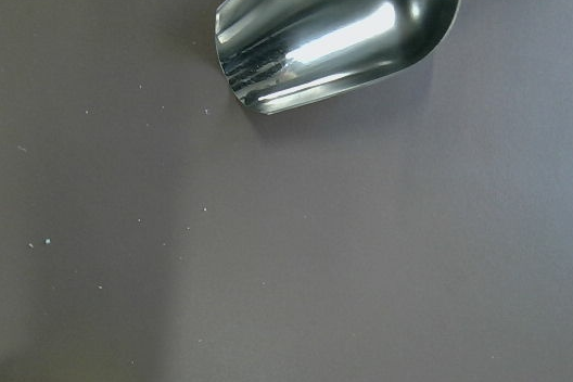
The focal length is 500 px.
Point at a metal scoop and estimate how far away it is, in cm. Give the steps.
Pixel: (338, 27)
Edge pixels: (215, 41), (440, 41)
Size in pixels = 440 - 215 = 225 px
Actual size ~ 13.4 cm
Depth = focal length * actual size / size in pixels = 500 * 13.4 / 225 = 29.8 cm
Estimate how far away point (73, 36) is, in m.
0.314
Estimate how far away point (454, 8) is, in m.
0.282
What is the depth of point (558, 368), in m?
0.348
